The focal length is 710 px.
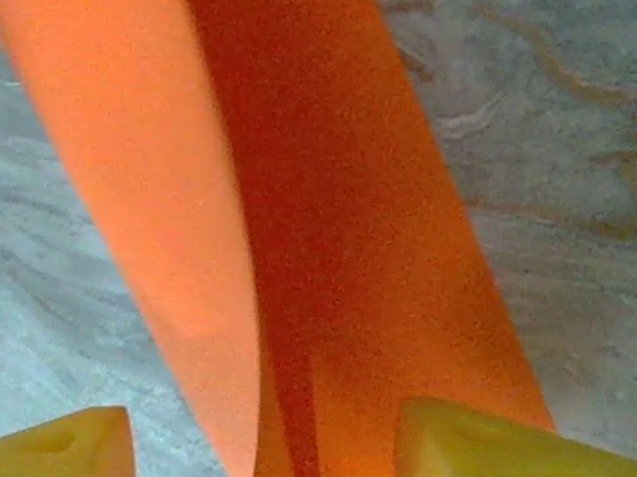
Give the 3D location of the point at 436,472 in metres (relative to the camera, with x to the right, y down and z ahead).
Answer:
(0.012, 0.025, 0.078)

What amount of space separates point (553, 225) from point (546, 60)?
0.067 ft

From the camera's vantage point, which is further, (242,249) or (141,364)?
(141,364)

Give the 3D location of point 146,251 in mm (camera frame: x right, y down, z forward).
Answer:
(-38, 3, 154)

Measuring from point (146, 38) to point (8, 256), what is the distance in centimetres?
13.3

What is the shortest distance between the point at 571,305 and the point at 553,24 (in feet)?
0.116

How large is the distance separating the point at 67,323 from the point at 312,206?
0.433 ft

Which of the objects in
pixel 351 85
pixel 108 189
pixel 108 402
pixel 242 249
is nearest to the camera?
pixel 351 85

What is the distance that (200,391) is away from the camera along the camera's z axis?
167 mm

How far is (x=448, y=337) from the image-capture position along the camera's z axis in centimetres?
10.4

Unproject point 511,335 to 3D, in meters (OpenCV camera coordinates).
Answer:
(0.026, 0.013, 0.099)

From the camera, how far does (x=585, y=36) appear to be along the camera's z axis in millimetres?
73

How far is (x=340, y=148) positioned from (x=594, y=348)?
0.137ft

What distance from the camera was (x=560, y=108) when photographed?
79 millimetres

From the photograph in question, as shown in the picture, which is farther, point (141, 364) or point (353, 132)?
point (141, 364)

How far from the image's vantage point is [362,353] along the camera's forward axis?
0.382 feet

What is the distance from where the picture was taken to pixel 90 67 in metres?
0.136

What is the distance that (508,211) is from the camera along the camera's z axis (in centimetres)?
9.0

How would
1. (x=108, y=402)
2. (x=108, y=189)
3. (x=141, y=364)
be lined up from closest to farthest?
(x=108, y=189)
(x=141, y=364)
(x=108, y=402)

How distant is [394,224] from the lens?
101 millimetres

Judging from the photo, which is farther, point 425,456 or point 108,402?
point 108,402

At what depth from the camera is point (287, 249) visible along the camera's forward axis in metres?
0.119
